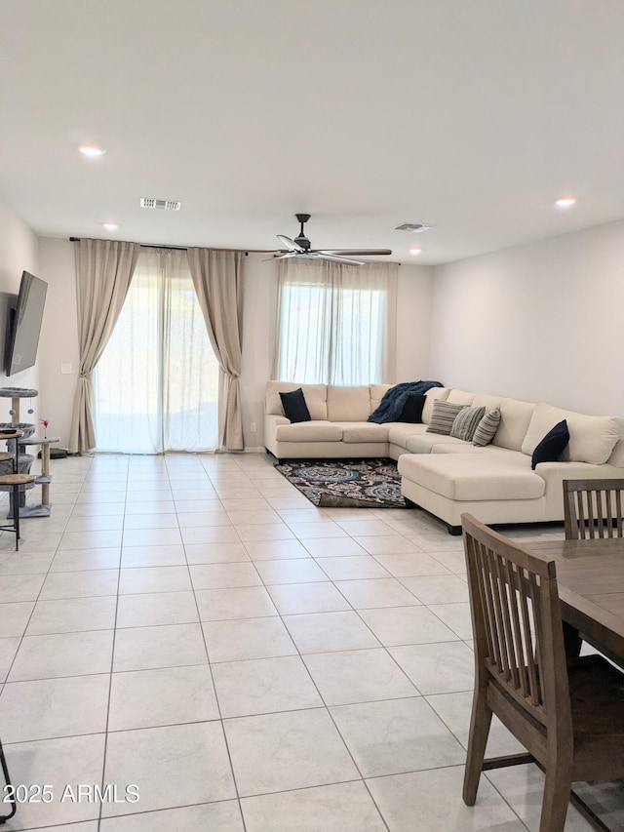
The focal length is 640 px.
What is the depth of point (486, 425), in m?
6.480
